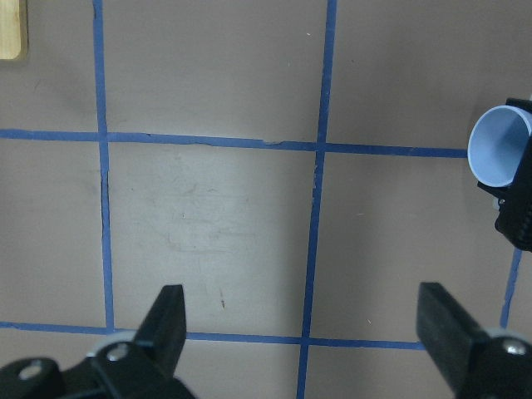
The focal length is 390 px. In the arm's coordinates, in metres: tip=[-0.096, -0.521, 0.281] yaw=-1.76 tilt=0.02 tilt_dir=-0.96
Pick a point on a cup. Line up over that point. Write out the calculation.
Cup: at (499, 136)
Going straight down, the gripper lands at: (285, 184)
Offset right in the image ≈ 0.210 m
Offset up in the image ≈ 0.052 m
Image right, in the arm's axes = (cos(yaw), sin(yaw)) = (cos(-1.76), sin(-1.76)) = (-0.188, -0.982)
Image up, in the arm's axes = (-sin(yaw), cos(yaw)) = (0.982, -0.188)
Move = offset right * image right + offset up * image up = 0.210 * (-0.188, -0.982) + 0.052 * (0.982, -0.188) = (0.012, -0.216) m
Goal = tip + move = (-0.096, -0.521) + (0.012, -0.216) = (-0.084, -0.737) m
Length of the move = sqrt(0.012^2 + (-0.216)^2) = 0.216 m
Lined up before the move (within 0.02 m)? 0.216 >= 0.02, so no
